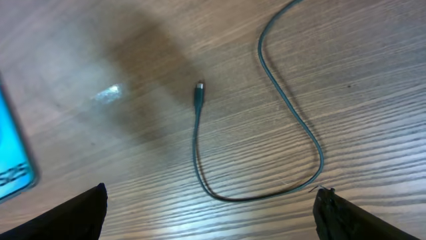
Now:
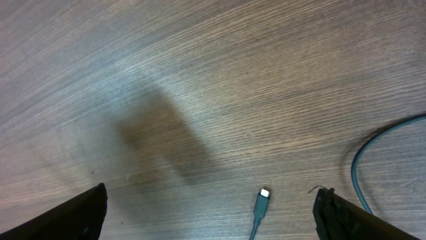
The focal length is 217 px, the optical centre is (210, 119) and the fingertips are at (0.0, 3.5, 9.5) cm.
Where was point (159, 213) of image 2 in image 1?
[121, 126]
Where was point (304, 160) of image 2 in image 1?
[225, 52]
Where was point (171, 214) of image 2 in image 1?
[130, 125]
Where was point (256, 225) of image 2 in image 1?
[198, 116]
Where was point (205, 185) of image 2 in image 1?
[153, 91]
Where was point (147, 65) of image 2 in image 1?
out of view
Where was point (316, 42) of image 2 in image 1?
out of view
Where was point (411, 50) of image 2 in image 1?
out of view
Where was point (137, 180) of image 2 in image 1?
[98, 101]
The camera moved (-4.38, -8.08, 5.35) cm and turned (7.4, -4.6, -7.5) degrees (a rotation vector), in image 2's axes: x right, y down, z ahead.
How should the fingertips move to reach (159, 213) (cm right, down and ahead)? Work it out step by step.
In image 1: (121, 126)
Lens distortion: small
With the camera's turn undone = (121, 126) rotated by (-7.4, 4.6, 7.5) degrees = (138, 143)
Shift in y = 143 - 213 = -70 px
Pixels from centre = 143 - 119 = 24 px
Depth = (focal length · move down - pixels from centre · move ahead) / shift = (217 · (-8.08) - 24 · 5.35) / (-70) = (-1753.36 - 128.4) / (-70) = -1881.76 / (-70) = 26.9 cm
Right of the camera ≈ -6.4 cm
Down from the camera ≈ 11.8 cm
From the fingertips = (right, down, depth) - fingertips = (-6.4, 11.8, 26.9) - (0.0, 3.5, 9.5) = (-6.4, 8.3, 17.4) cm
Between the fingers? no
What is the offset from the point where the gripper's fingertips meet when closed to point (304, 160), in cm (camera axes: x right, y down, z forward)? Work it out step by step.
In image 1: (225, 52)
Lens distortion: small
With the camera's turn undone = (225, 52) rotated by (-7.4, 4.6, 7.5) degrees = (249, 85)
Shift in y = 85 - 160 = -75 px
Pixels from centre = 85 - 119 = -34 px
Depth = (focal length · move down - pixels from centre · move ahead) / shift = (217 · (-8.08) - (-34) · 5.35) / (-75) = (-1753.36 - (-181.9)) / (-75) = -1571.46 / (-75) = 21.0 cm
Right of the camera = (x - centre x) · depth / focal length = (304 - 210) · 21.0 / 217 = 9.1 cm
Down from the camera = (y - centre y) · depth / focal length = (160 - 119) · 21.0 / 217 = 4.0 cm
From the fingertips = (right, down, depth) - fingertips = (9.1, 4.0, 21.0) - (0.0, 3.5, 9.5) = (9.1, 0.5, 11.5) cm
Between the fingers? no
